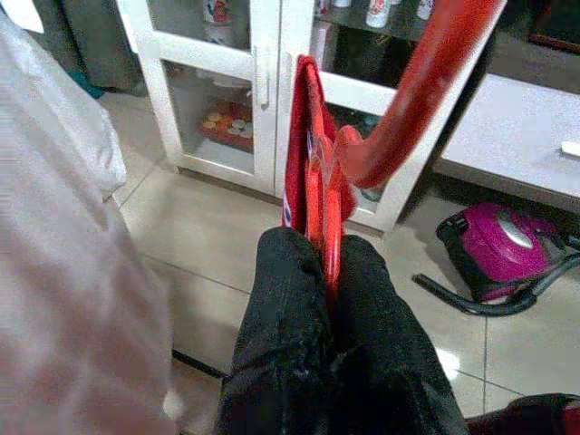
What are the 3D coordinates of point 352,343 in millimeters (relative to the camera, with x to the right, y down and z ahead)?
(11, 22, 63)

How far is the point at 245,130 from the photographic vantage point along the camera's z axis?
1080 millimetres

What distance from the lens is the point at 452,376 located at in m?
0.860

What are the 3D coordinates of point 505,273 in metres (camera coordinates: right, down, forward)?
(0.514, 0.138, 0.860)

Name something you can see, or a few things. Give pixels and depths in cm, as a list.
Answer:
- purple vacuum (494, 250): 86.2 cm

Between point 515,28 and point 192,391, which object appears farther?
point 192,391

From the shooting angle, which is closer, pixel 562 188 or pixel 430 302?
pixel 562 188

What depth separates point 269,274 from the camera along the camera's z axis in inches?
2.77

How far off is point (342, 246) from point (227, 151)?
103.8 cm

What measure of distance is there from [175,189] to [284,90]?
0.518 metres

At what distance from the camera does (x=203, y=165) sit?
3.551ft

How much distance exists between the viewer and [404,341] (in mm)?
61

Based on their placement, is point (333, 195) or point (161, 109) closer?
point (333, 195)

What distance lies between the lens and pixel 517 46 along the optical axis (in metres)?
0.604

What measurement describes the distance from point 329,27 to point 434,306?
71.3cm

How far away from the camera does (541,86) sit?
602 millimetres

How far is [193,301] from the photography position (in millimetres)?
923

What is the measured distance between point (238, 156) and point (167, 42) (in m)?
0.362
